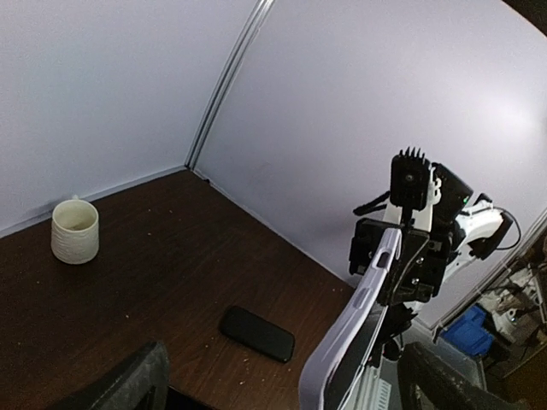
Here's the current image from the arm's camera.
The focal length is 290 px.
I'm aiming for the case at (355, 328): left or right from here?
right
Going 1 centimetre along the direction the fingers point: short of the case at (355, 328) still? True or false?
true
